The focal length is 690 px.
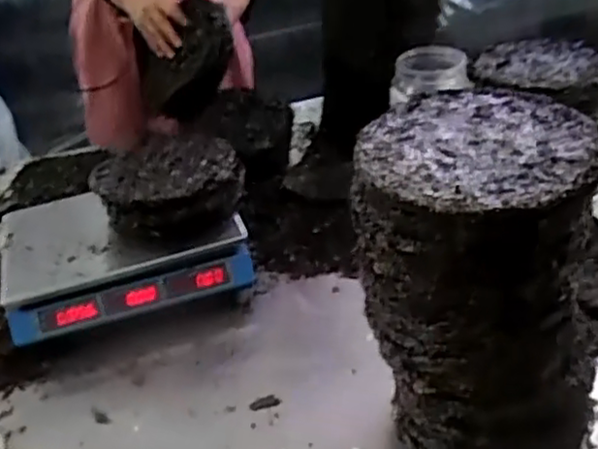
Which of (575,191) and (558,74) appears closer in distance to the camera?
(575,191)

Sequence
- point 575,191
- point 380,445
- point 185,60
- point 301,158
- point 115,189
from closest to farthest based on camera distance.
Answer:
1. point 575,191
2. point 380,445
3. point 115,189
4. point 185,60
5. point 301,158

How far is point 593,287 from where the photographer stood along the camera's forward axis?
93.8cm

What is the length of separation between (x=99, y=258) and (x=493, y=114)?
56.5cm

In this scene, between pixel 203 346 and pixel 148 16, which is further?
pixel 148 16

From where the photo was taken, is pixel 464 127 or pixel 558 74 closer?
pixel 464 127

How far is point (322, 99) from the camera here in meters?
1.492

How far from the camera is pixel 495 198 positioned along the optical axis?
537 mm

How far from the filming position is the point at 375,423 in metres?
0.812

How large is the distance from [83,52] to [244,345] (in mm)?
785

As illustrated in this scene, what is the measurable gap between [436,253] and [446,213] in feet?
0.156

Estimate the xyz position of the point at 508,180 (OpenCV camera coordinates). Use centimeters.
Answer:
(16.6, -3.5, 55.3)

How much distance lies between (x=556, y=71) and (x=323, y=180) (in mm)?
398

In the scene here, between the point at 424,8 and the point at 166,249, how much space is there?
0.666 metres

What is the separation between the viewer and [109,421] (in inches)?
33.15

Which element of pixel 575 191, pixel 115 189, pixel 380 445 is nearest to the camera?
pixel 575 191

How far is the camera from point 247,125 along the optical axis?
1296 millimetres

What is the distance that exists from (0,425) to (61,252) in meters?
0.246

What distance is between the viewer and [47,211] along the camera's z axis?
3.418 feet

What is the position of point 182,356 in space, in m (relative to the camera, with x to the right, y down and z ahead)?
(-0.159, 0.181, 0.939)

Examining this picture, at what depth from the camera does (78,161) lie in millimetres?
1293

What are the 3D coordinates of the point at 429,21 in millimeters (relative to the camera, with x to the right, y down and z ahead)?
(245, -379, 1298)

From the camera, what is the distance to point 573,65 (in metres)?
1.067
